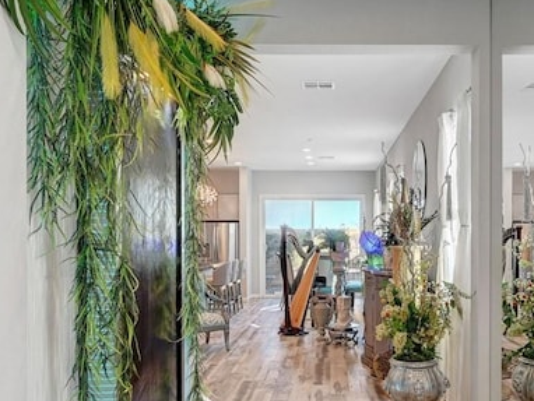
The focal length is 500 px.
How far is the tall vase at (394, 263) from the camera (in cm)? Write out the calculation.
Edges: (395, 245), (396, 282)
Real size ≈ 32.3 cm
Size in the image = sqrt((396 - 395)^2 + (282 - 245)^2) = 37 px
Depth = focal length * real size / size in the image = 500 * 32.3 / 37 = 436.5 cm
